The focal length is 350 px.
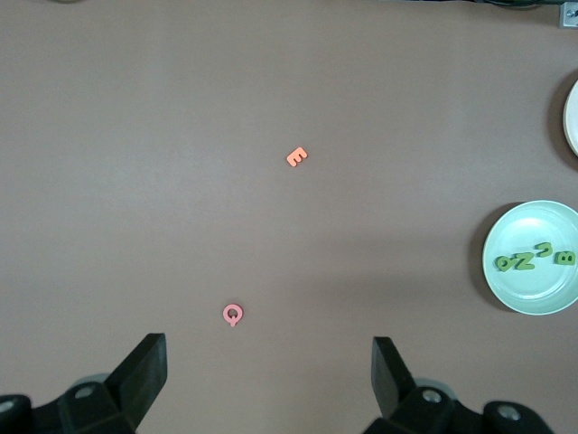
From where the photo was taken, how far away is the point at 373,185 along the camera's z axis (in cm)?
60.6

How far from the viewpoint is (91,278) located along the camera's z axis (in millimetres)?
601

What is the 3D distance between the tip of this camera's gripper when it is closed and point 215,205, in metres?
0.461

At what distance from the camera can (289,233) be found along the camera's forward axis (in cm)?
60.6

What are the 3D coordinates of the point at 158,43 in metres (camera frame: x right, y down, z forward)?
(-0.225, -0.299, 0.586)

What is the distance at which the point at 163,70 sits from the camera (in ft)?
1.931

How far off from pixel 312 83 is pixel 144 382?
1.835 feet

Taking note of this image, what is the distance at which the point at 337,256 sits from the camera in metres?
0.610

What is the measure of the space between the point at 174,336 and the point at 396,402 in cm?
56.7

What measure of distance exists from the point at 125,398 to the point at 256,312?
506 millimetres

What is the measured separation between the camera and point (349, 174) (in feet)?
1.983

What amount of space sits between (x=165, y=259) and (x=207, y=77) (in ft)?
1.043

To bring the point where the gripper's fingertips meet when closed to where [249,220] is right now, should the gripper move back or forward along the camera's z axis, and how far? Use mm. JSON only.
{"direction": "forward", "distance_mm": 439}

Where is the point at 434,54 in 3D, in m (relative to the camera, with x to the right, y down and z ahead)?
(0.247, -0.287, 0.599)

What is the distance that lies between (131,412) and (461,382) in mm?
661

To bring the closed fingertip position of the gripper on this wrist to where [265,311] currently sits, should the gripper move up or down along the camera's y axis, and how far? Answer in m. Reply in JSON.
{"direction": "down", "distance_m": 0.096}

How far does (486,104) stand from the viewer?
23.85 inches

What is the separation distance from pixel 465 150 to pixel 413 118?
0.108 m

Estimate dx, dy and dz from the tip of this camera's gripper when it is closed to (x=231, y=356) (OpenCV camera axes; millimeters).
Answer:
(-95, 176, 450)

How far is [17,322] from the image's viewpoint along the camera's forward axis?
601 millimetres

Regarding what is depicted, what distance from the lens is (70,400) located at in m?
0.101

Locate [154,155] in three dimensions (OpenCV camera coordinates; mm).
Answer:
(-233, -112, 594)
